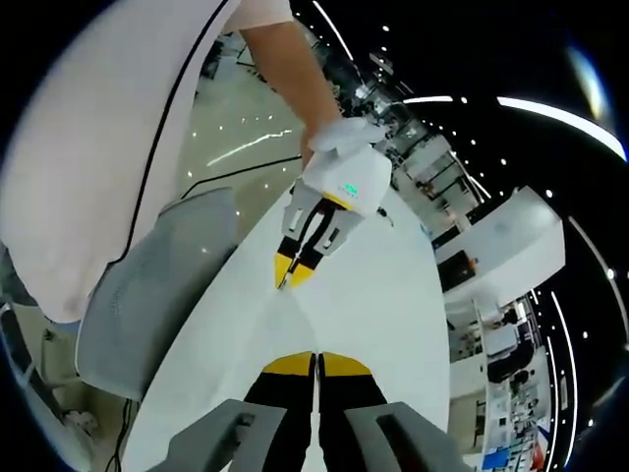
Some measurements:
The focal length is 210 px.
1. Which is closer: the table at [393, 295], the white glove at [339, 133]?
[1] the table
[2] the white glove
2
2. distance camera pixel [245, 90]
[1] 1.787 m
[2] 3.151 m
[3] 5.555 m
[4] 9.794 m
2
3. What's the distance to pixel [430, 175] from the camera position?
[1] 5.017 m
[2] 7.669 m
1
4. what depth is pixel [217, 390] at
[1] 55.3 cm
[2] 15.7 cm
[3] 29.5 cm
3
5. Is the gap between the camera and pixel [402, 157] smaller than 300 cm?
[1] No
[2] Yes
1
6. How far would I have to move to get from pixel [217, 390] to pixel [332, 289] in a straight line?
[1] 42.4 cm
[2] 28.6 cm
1
